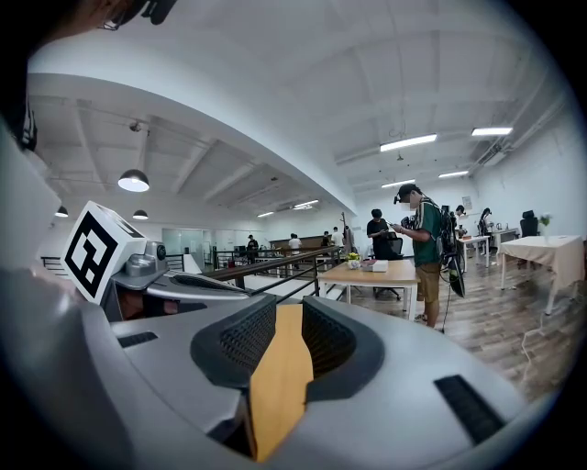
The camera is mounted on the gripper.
The point at (288, 234) nearer to the lens than the point at (302, 126)?

Nope.

Of the two, the point at (291, 181) and the point at (369, 300), which one is farther back?

The point at (291, 181).

Estimate the camera's range to the point at (192, 140). Give it in meters.

2.55 m.

Who's farther from the camera here, the point at (237, 258) or the point at (205, 306)?

The point at (237, 258).

